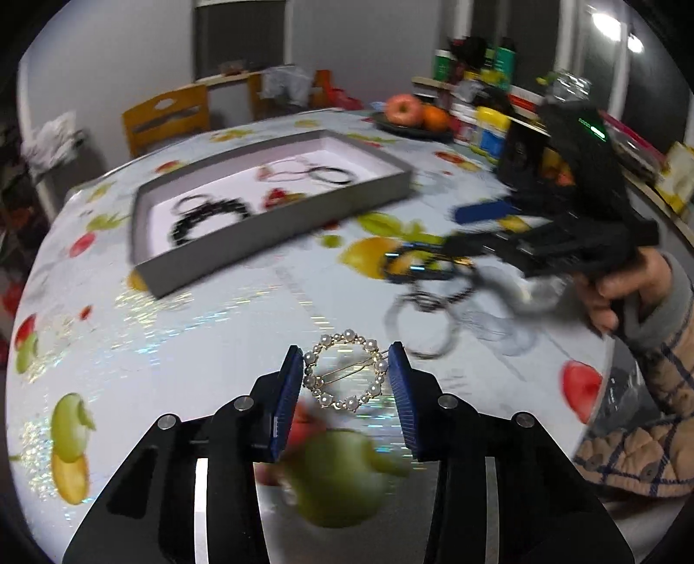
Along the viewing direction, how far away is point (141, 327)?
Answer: Estimated at 15.5cm.
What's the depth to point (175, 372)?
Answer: Maybe 13.7cm.
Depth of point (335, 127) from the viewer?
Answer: It's roughly 52.8cm from the lens.
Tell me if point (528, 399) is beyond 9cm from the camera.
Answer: Yes
